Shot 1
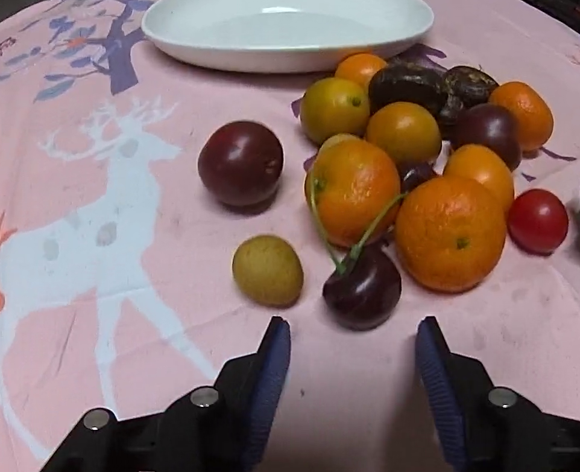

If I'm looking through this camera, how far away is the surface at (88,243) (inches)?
6.5 in
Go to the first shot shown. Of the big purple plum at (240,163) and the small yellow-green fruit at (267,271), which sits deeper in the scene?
The big purple plum
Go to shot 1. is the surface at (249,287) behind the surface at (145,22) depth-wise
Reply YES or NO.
NO
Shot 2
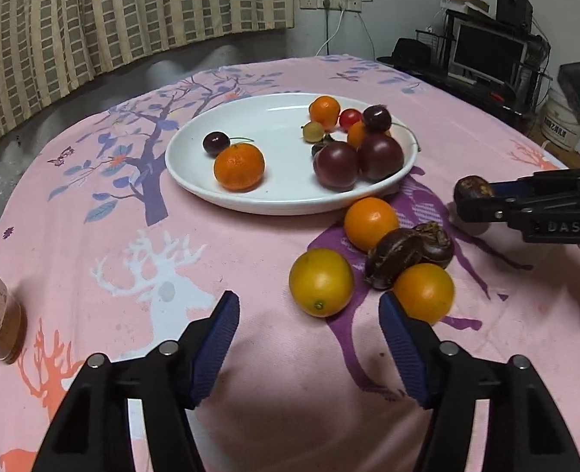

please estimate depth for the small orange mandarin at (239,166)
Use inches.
8.2 in
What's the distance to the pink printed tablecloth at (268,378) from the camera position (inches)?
5.1 in
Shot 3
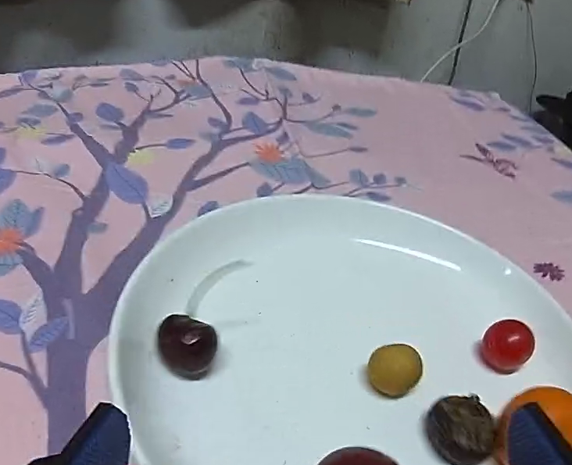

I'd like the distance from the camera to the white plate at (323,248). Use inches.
12.0 in
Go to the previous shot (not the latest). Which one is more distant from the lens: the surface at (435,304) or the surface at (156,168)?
The surface at (156,168)
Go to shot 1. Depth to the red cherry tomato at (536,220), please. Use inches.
5.5 in
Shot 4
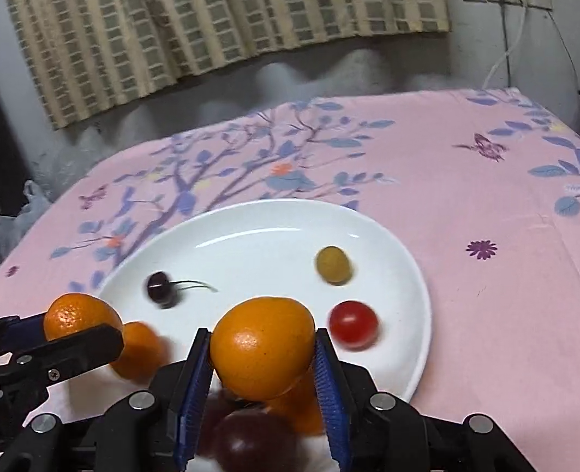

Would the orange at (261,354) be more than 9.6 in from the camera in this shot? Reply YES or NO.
NO
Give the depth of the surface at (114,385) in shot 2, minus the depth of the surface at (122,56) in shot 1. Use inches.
-8.9 in
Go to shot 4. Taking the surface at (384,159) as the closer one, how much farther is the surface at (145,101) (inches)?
25.9 in
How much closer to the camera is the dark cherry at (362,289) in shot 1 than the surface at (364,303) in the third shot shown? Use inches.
6.2 in
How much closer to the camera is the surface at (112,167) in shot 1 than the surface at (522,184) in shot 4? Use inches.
3.4 in
